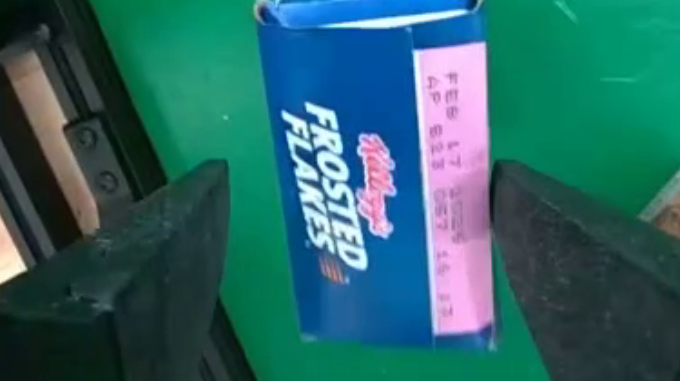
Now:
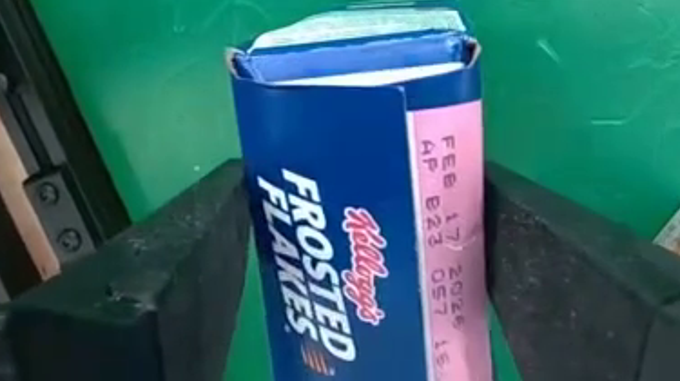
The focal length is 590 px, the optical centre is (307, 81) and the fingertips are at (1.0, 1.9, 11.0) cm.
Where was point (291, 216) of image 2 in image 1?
[311, 144]
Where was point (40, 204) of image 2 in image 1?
[79, 148]
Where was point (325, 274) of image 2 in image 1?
[342, 194]
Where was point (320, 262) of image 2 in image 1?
[337, 183]
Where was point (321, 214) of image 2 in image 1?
[339, 141]
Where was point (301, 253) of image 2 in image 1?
[321, 175]
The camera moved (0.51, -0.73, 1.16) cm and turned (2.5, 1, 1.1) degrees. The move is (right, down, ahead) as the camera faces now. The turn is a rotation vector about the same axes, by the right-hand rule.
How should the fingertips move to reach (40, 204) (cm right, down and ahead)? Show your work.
Match in image 1: (79, 148)
Lens distortion: small
Without the rotation = (79, 148) rotated by (-2.5, -1, -1.1) degrees = (67, 179)
Parallax in x = 67 − 40 = 27 px
Pixels from centre = 67 − 307 = -240 px
Depth = (focal length × move right − pixels from centre × move ahead) / parallax = (590 × 0.51 − (-240) × 1.16) / 27 = (300.9 − (-278.4)) / 27 = 579.3 / 27 = 21.5 cm
Right of the camera = (x − centre x) × depth / focal length = (40 − 307) × 21.5 / 590 = -9.7 cm
Down from the camera = (y − centre y) × depth / focal length = (204 − 81) × 21.5 / 590 = 4.5 cm
From the fingertips = (right, down, depth) − fingertips = (-9.7, 4.5, 21.5) − (1.0, 1.9, 11.0) = (-10.7, 2.6, 10.5) cm
Would the fingertips close on that exact spot? no
